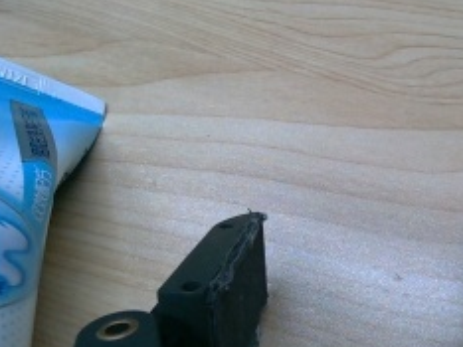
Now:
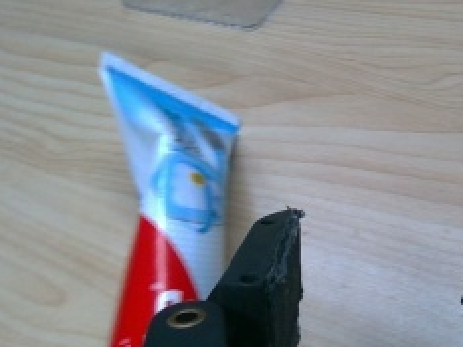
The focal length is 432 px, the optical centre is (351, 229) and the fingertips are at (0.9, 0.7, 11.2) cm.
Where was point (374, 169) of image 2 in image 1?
[296, 182]
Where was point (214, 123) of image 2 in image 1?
[58, 112]
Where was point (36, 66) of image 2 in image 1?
out of view
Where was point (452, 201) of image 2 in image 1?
[404, 232]
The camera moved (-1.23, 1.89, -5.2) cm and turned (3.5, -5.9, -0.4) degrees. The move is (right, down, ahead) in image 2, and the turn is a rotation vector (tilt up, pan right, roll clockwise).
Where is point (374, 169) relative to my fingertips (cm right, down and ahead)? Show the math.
Match in image 1: (296, 182)
Lens distortion: small
Without the rotation = (296, 182) rotated by (-3.5, 5.9, 0.4) degrees = (341, 209)
Parallax in y = 209 − 169 = 40 px
Pixels from centre = 209 − 229 = -20 px
Depth = (focal length × move down − pixels from centre × move ahead) / parallax = (432 × 1.89 − (-20) × (-5.2)) / 40 = (816.48 − 104) / 40 = 712.48 / 40 = 17.8 cm
Right of the camera = (x − centre x) × depth / focal length = (374 − 351) × 17.8 / 432 = 0.9 cm
Down from the camera = (y − centre y) × depth / focal length = (169 − 229) × 17.8 / 432 = -2.5 cm
Offset = (right, down, depth) − fingertips = (0.9, -2.5, 17.8) − (0.9, 0.7, 11.2) = (0.0, -3.2, 6.6) cm
If I closed now, would that point be between the fingertips? no
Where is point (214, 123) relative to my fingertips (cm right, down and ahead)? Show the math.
Match in image 1: (58, 112)
Lens distortion: small
Without the rotation = (58, 112) rotated by (-3.5, 5.9, 0.4) degrees = (123, 144)
Parallax in x = 123 − 214 = -91 px
Pixels from centre = 123 − 351 = -228 px
Depth = (focal length × move right − pixels from centre × move ahead) / parallax = (432 × (-1.23) − (-228) × (-5.2)) / (-91) = (-531.36 − 1185.6) / (-91) = -1716.96 / (-91) = 18.9 cm
Right of the camera = (x − centre x) × depth / focal length = (214 − 351) × 18.9 / 432 = -6.0 cm
Down from the camera = (y − centre y) × depth / focal length = (123 − 229) × 18.9 / 432 = -4.6 cm
Offset = (right, down, depth) − fingertips = (-6.0, -4.6, 18.9) − (0.9, 0.7, 11.2) = (-6.9, -5.3, 7.7) cm
If I closed now, would that point be between the fingertips? no
